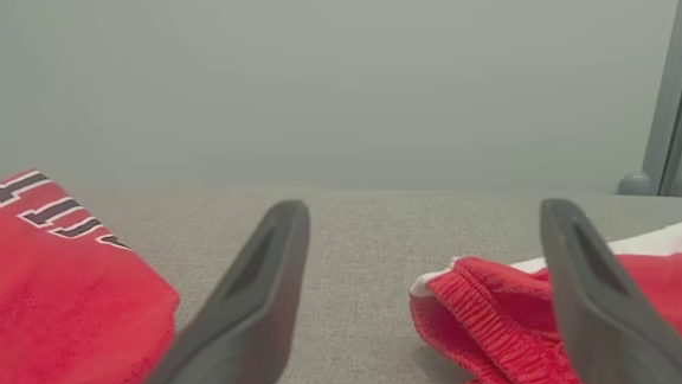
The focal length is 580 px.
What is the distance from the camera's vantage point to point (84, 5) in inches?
26.49

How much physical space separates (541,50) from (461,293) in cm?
49.4

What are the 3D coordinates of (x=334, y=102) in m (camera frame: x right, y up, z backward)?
(-0.006, 0.105, -0.700)

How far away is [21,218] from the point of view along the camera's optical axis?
0.938 feet

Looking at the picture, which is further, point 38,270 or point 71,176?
point 71,176

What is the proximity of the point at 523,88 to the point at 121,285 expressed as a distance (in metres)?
0.527

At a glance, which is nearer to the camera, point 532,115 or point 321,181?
point 532,115

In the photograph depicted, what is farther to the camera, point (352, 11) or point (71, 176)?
point (71, 176)

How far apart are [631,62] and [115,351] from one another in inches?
24.23

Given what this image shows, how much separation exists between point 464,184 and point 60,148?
1.630 feet

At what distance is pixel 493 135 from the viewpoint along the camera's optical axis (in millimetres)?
698

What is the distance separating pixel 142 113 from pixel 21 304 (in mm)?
522

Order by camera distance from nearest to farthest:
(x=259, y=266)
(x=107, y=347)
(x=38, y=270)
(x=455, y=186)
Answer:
(x=259, y=266)
(x=107, y=347)
(x=38, y=270)
(x=455, y=186)

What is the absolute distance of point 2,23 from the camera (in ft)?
2.272

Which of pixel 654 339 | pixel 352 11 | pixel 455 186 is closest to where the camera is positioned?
pixel 654 339

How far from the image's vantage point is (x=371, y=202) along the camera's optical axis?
0.411m

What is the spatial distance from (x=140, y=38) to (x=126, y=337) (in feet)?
1.721

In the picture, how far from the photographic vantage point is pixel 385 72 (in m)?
0.674

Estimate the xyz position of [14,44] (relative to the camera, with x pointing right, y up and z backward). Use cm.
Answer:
(-36.3, 16.7, -70.4)

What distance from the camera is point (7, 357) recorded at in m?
0.223

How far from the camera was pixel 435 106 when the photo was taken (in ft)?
2.255

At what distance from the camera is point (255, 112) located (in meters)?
0.717

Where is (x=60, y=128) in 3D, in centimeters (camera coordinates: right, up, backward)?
(-33.1, 7.7, -75.5)
